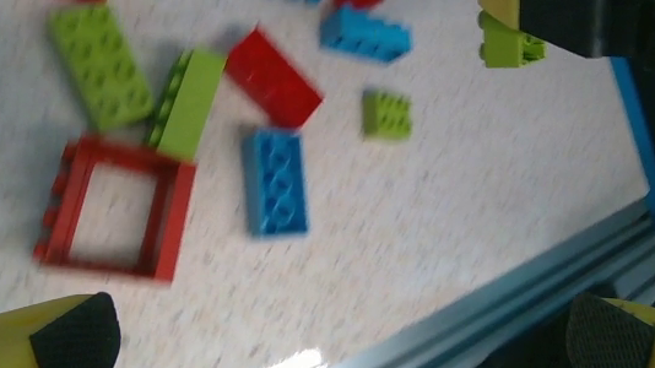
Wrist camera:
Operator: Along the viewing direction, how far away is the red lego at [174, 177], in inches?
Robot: approx. 9.8 inches
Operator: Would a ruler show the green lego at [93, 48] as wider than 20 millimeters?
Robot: yep
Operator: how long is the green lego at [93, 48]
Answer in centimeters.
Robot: approx. 6.6 centimeters
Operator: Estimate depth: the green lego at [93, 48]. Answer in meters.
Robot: approx. 0.245 meters
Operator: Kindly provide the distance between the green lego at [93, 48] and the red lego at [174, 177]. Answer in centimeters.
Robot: approx. 7.8 centimeters
